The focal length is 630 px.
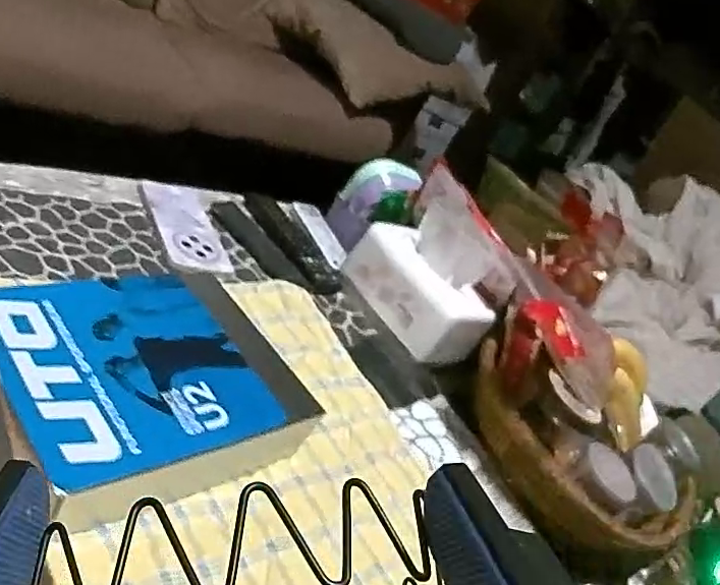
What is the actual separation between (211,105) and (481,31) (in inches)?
57.79

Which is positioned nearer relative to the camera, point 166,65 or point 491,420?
point 491,420

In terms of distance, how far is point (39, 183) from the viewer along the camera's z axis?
58.3 centimetres

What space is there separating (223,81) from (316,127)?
0.261m

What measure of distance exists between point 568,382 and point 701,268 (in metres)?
1.173

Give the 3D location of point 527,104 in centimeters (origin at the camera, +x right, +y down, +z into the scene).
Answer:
(80.1, -86.2, 276.7)

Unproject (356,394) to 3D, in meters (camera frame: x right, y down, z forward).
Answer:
(-0.002, 0.098, 0.606)

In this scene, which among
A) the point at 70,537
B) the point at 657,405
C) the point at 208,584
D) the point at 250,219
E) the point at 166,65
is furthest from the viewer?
the point at 657,405

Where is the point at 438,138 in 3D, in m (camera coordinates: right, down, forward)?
(0.304, -0.566, 2.284)

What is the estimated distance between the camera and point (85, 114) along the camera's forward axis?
1030 millimetres

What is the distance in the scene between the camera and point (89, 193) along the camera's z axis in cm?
62.5

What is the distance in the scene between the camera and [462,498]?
0.349 ft

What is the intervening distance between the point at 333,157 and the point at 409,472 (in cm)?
108.3

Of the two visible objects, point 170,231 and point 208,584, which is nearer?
point 208,584

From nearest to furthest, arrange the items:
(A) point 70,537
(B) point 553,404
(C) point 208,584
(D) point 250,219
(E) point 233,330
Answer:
(A) point 70,537 < (C) point 208,584 < (E) point 233,330 < (B) point 553,404 < (D) point 250,219

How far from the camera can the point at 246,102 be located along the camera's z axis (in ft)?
4.232

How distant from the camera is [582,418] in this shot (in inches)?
24.05

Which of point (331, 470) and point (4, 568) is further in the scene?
point (331, 470)

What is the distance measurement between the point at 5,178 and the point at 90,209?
0.316ft

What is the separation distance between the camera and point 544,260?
69.4cm

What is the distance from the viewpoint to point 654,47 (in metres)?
3.017

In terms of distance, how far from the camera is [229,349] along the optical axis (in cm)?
45.6

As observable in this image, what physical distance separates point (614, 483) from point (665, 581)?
0.499ft
